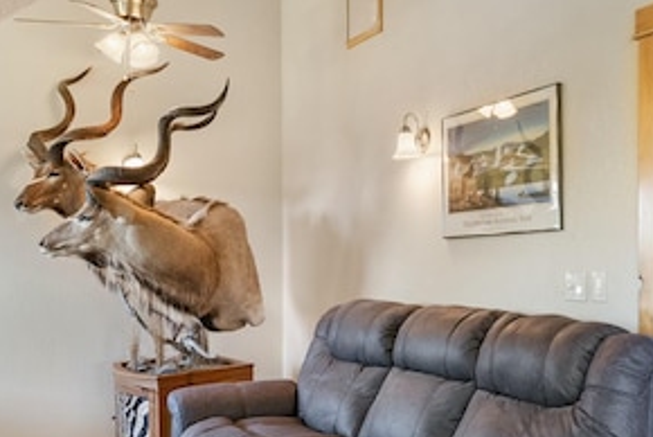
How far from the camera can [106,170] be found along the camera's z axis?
396 centimetres

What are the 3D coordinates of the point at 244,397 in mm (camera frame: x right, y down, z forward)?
(-384, 875, 3617)

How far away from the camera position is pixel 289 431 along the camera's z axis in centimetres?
331

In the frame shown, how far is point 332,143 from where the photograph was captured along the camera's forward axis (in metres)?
4.87

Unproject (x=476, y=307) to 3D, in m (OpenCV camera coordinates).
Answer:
(0.70, 0.42, 3.34)

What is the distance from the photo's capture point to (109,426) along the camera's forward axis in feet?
16.4

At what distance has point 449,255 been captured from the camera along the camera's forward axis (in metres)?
3.63

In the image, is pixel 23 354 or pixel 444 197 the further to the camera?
pixel 23 354

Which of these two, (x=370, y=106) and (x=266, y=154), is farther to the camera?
(x=266, y=154)

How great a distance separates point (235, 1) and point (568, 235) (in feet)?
11.5

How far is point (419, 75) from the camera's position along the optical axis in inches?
153

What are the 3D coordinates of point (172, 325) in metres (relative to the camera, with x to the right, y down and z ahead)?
(-0.85, 0.62, 4.35)

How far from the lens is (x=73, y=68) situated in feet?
16.5

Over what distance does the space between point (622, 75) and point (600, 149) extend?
0.28m

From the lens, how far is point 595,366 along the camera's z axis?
88.2 inches

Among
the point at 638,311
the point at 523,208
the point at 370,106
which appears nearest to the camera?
the point at 638,311

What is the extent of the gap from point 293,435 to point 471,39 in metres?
2.00

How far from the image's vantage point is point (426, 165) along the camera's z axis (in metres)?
3.86

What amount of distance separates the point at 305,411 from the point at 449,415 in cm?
101

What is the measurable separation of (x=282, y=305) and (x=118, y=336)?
113 centimetres

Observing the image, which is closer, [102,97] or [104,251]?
[104,251]

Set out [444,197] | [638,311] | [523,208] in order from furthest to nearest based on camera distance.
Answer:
1. [444,197]
2. [523,208]
3. [638,311]

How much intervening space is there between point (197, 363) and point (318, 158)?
1.57 metres
